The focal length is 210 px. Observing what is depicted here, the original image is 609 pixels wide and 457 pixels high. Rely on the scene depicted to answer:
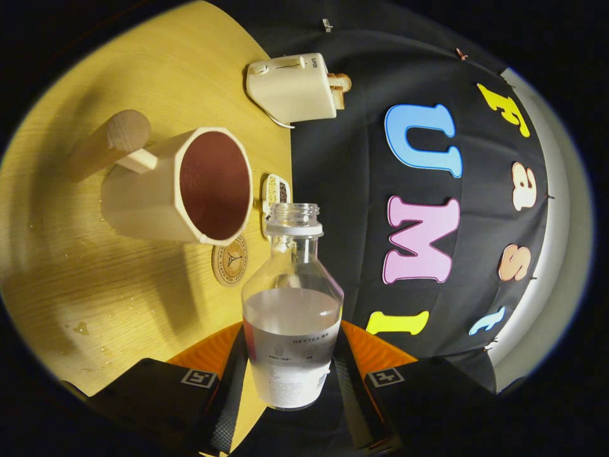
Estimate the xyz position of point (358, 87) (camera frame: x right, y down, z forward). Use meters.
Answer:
(0.214, -0.619, 0.594)

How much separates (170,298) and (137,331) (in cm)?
5.3

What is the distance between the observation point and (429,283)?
70.0cm

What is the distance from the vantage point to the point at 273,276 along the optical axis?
4.09 inches

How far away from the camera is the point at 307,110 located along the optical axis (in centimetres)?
41.4

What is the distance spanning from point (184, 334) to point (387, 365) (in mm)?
190

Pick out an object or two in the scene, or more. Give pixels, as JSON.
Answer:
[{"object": "tabletop", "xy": [92, 280]}, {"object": "wooden knob handle", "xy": [111, 143]}]

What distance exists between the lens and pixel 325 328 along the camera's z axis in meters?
0.096

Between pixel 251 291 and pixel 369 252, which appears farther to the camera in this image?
pixel 369 252

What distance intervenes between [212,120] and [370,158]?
0.556 meters

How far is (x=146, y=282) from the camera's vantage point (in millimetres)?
131

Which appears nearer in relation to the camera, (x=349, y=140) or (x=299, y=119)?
(x=299, y=119)

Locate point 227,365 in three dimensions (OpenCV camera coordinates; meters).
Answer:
(-0.038, 0.078, 0.076)

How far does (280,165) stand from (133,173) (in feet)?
1.623

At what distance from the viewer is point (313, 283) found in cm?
10.3

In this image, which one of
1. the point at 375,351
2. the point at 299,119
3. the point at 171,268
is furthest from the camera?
the point at 299,119

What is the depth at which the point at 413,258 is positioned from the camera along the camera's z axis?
693mm

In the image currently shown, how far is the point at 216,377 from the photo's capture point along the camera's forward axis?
60 millimetres
